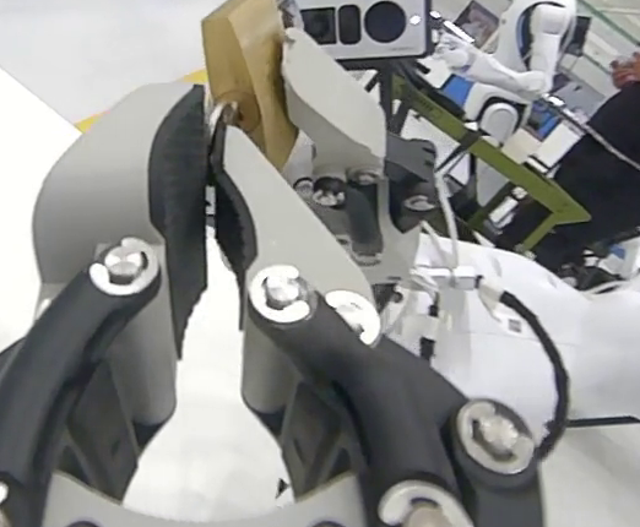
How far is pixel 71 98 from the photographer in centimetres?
204.1

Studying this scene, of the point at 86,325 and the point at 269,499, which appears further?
the point at 269,499

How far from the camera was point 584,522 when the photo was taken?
7.930 ft

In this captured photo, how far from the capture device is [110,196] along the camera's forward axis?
99 millimetres

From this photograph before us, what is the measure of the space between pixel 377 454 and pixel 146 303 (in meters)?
0.039

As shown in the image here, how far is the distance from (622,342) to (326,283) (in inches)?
16.21

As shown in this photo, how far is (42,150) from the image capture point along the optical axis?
1.887 feet

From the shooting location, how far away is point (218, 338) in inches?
22.11

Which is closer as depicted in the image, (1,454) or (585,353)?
(1,454)

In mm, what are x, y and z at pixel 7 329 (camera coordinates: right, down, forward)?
(-222, 50, 407)

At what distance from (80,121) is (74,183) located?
209.9cm

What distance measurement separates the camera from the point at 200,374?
512mm

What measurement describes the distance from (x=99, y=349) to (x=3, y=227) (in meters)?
0.447

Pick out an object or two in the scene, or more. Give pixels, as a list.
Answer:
- small silver key [221, 117]
- padlock [249, 66]

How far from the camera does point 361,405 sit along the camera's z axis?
0.082 m

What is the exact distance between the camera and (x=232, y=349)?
1.854 ft

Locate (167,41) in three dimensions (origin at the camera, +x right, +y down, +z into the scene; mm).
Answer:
(-899, -1313, 3272)

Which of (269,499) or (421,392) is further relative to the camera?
(269,499)
